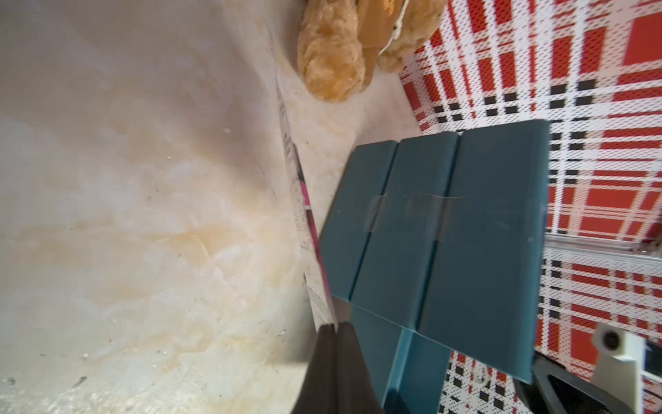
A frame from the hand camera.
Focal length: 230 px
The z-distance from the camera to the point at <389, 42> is 31.5 cm.
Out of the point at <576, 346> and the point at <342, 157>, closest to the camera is the point at <342, 157>.
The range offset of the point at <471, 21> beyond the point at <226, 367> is 15.0 cm.
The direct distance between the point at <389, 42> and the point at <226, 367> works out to 41.1 cm.
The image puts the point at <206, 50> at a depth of 20.0 cm.
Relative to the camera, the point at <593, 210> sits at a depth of 57.4 cm.
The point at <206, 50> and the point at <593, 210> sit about 85.6 cm from each other.
